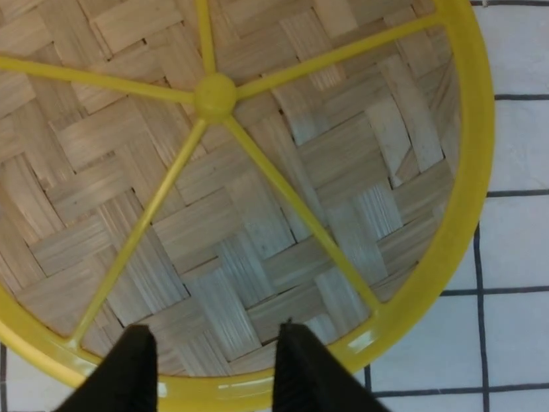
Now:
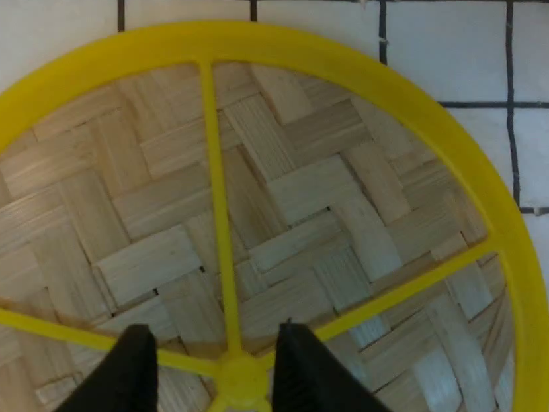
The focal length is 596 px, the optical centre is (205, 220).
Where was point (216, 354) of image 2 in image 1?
[194, 85]
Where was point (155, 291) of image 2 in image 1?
[143, 40]
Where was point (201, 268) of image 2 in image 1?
[182, 22]
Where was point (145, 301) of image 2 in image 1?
[135, 49]
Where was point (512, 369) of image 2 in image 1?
[457, 125]
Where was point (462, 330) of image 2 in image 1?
[411, 85]
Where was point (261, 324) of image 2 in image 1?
[233, 66]
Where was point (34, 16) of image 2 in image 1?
out of view
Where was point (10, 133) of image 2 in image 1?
out of view
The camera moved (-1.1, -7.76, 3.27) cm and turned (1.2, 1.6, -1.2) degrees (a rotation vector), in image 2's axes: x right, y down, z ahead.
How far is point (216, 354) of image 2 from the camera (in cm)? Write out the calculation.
Match in image 1: (194, 85)
Lens distortion: small
Corrected for the turn = (194, 85) rotated by (-1.2, -1.6, 1.2) degrees = (180, 98)
Disparity in y = 98 − 354 = -256 px
Pixels from centre = 98 − 220 = -122 px
Depth = (focal length × move down − pixels from centre × move ahead) ÷ disparity = (596 × (-7.76) − (-122) × 3.27) ÷ (-256) = (-4624.96 − (-398.94)) ÷ (-256) = -4226.02 ÷ (-256) = 16.5 cm
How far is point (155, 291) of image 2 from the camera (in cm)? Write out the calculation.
Match in image 1: (143, 40)
Lens distortion: small
Corrected for the turn = (143, 40) rotated by (-1.2, -1.6, 1.2) degrees = (130, 52)
Disparity in y = 52 − 291 = -239 px
Pixels from centre = 52 − 220 = -168 px
Depth = (focal length × move down − pixels from centre × move ahead) ÷ disparity = (596 × (-7.76) − (-168) × 3.27) ÷ (-239) = (-4624.96 − (-549.36)) ÷ (-239) = -4075.6 ÷ (-239) = 17.1 cm
